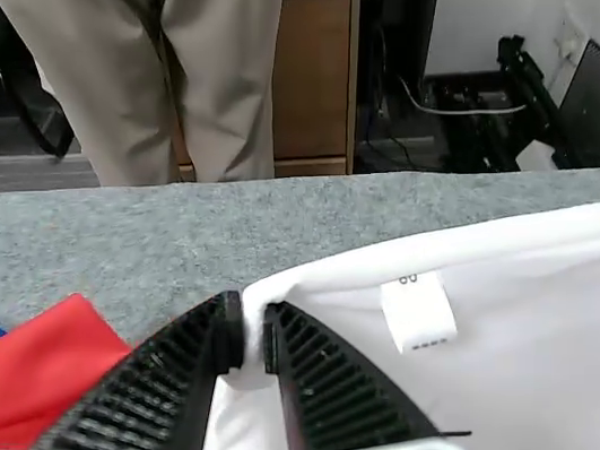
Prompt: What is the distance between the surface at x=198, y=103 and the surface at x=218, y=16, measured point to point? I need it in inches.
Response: About 4.3 in apart.

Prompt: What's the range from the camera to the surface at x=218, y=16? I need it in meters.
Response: Around 0.521 m.

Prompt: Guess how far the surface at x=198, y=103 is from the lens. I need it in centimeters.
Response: Around 59.8 cm.

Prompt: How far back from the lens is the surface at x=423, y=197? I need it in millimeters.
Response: Close to 371 mm.

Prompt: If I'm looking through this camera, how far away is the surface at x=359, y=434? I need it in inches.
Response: About 3.3 in from the camera.

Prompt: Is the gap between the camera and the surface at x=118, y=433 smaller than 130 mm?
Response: yes

